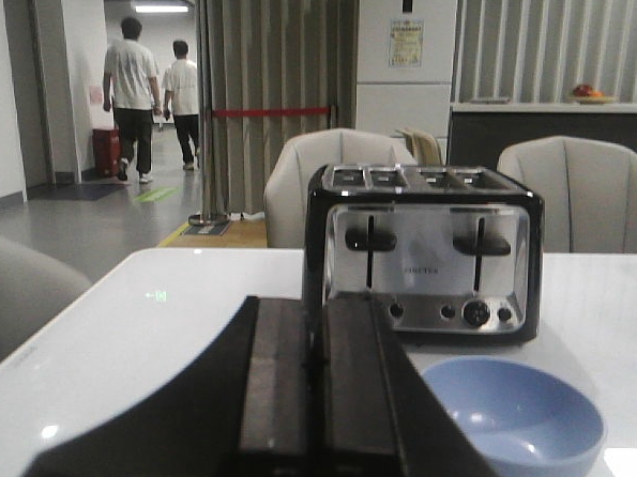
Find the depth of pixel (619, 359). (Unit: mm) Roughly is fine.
Approximately 578mm.

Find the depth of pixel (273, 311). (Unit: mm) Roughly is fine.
Approximately 108mm.

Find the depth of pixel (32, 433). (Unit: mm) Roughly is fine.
Approximately 443mm.

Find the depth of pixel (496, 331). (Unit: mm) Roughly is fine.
Approximately 570mm.

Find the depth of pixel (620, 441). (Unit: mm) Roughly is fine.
Approximately 446mm.

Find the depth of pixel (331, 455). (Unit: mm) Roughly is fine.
Approximately 72mm.

